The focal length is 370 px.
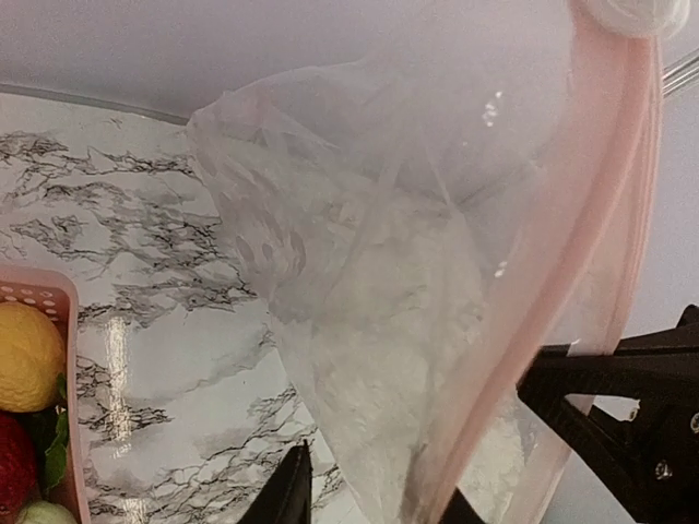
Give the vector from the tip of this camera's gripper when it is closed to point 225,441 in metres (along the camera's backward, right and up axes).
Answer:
(-0.190, -0.115, -0.097)

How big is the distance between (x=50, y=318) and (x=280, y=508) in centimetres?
24.7

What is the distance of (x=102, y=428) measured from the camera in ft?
0.728

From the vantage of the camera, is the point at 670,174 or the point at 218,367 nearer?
the point at 218,367

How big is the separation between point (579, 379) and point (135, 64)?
17.92 inches

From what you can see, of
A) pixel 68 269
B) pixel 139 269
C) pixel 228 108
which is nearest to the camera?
pixel 68 269

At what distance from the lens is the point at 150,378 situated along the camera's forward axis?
265mm

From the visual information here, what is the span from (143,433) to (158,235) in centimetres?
18.2

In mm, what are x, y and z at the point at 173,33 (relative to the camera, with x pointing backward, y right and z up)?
(-294, -189, 242)

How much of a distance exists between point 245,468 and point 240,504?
1.33 inches

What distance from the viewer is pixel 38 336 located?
16.7 centimetres

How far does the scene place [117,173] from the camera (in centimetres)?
30.8

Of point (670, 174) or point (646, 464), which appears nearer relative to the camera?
point (646, 464)

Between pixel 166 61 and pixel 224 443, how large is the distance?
390 millimetres

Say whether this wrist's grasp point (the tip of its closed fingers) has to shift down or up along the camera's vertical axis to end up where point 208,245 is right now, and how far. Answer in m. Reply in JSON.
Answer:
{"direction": "up", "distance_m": 0.077}

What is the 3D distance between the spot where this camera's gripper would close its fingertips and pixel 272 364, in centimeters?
26.8

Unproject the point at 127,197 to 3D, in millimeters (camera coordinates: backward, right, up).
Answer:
(-307, -223, 70)

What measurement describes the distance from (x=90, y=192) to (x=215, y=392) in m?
0.222

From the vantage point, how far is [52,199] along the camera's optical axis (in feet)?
0.836

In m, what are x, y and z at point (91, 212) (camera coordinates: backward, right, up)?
(-0.278, -0.245, 0.052)

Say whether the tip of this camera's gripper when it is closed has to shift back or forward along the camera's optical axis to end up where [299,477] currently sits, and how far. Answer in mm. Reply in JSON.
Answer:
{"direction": "back", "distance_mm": 19}

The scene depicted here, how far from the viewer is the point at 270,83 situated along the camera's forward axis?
385mm

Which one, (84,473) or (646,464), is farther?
(84,473)

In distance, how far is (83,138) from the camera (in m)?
0.291

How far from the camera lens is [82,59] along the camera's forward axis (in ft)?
0.901

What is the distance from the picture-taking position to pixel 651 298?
45.9 centimetres

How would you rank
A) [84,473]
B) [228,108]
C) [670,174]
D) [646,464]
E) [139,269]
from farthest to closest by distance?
1. [670,174]
2. [228,108]
3. [139,269]
4. [84,473]
5. [646,464]
